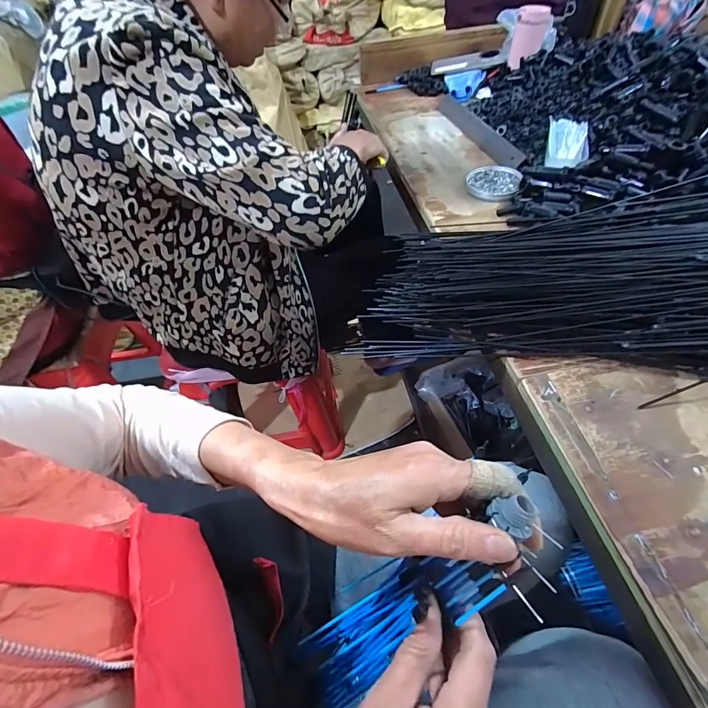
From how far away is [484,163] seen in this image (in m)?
0.69

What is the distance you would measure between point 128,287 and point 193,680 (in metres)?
0.61

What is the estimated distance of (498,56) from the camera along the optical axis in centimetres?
87.7

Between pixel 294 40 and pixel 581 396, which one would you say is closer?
pixel 581 396

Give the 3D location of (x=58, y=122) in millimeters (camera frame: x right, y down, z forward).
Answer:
(-372, -291, 492)

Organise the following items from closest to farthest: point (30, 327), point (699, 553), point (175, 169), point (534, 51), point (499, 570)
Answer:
1. point (499, 570)
2. point (699, 553)
3. point (175, 169)
4. point (30, 327)
5. point (534, 51)

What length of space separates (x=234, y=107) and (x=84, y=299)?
0.53 metres

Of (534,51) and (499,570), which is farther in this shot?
(534,51)

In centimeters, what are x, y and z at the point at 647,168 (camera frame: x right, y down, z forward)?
(43.3, -27.4, 57.6)

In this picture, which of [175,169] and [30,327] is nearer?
[175,169]

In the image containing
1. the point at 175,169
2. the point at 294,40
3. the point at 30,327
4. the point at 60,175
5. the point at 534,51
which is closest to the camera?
the point at 175,169

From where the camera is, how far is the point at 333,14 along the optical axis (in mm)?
1721

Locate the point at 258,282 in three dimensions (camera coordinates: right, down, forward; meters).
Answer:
(-0.158, -0.119, 0.646)

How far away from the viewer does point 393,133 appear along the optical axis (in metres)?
0.80

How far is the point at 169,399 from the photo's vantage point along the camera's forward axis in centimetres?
35.5

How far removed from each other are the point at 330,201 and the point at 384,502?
0.38 metres

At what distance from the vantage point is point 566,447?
0.37m

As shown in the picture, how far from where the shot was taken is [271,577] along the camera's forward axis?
37.7 cm

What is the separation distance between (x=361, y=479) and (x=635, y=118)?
744 mm

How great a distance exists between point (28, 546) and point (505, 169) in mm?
739

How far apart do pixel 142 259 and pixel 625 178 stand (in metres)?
0.74

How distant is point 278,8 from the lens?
534mm

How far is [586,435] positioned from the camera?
37.2 centimetres
